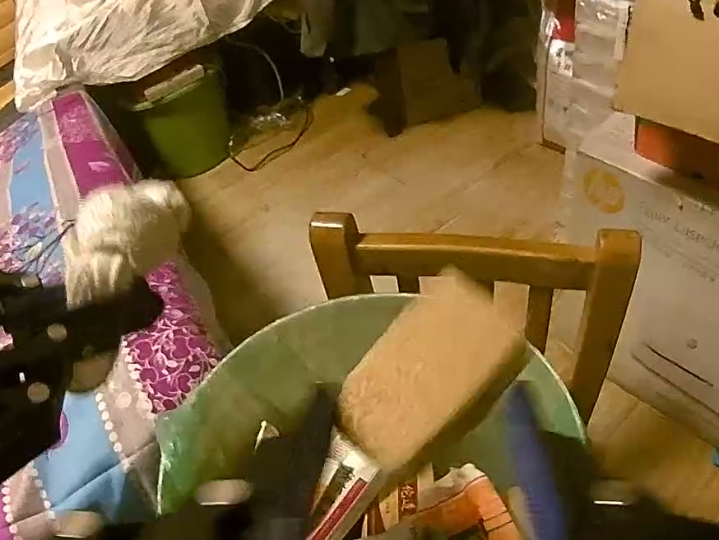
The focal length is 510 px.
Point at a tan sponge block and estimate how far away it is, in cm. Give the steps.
Location: (429, 373)
Edges: (360, 447), (497, 310)
Size in pixels = sqrt((497 - 360)^2 + (447 - 310)^2) = 194 px
Physical size: about 4.8 cm
Depth = focal length * physical size / size in pixels = 510 * 4.8 / 194 = 12.6 cm
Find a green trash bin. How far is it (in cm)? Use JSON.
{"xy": [224, 406], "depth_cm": 31.3}
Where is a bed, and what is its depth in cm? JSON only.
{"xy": [35, 165], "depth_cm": 64.2}
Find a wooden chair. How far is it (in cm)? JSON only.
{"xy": [479, 248], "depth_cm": 37.8}
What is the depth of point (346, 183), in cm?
135.5
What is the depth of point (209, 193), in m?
1.397
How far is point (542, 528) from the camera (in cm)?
7.7
